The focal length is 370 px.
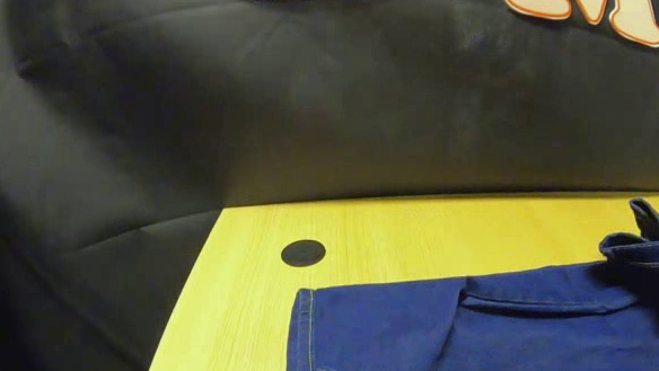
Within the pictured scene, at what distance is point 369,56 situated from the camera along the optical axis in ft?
1.367

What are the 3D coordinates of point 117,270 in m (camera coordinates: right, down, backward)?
(-0.328, 0.130, -0.472)

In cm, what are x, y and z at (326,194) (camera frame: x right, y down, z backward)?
(-0.4, 1.4, -52.3)

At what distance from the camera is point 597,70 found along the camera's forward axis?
0.407 m

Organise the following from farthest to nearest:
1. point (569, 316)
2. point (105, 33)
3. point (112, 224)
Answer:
point (112, 224)
point (105, 33)
point (569, 316)

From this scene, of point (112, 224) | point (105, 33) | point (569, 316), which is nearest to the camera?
point (569, 316)

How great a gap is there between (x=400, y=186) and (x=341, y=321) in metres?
0.300

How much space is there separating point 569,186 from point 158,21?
26.31 inches

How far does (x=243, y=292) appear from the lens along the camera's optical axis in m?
0.368

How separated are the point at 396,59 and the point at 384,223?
245 millimetres

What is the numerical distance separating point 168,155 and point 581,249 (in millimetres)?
571

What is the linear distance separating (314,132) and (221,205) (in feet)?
0.591

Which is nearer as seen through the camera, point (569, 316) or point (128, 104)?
point (569, 316)

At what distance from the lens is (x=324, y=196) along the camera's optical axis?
526 mm

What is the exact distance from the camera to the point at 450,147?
48.5cm

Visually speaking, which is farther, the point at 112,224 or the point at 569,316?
the point at 112,224

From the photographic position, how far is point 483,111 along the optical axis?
1.489ft

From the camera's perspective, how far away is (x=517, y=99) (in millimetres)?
443

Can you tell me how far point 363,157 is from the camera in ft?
1.620

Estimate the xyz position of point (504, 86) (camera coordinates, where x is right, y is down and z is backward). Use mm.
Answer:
(230, -163, -433)

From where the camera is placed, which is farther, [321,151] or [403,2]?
[321,151]

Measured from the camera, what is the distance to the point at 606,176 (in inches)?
19.93
